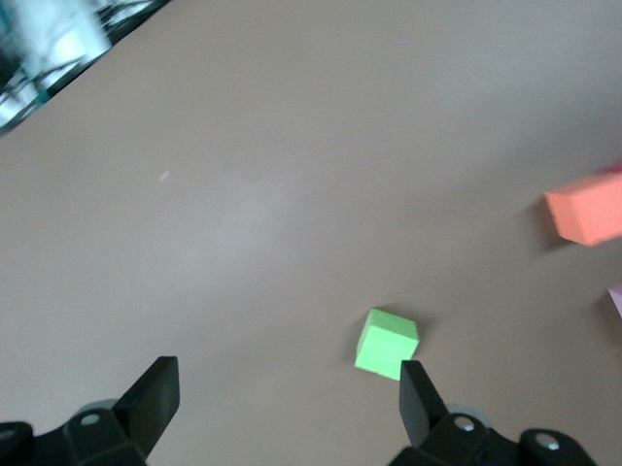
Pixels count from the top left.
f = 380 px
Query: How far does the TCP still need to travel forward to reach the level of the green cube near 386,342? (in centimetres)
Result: 28.8 cm
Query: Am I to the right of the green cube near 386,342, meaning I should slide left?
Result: no
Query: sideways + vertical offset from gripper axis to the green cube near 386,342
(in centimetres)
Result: 9.8 cm to the right, 9.1 cm down
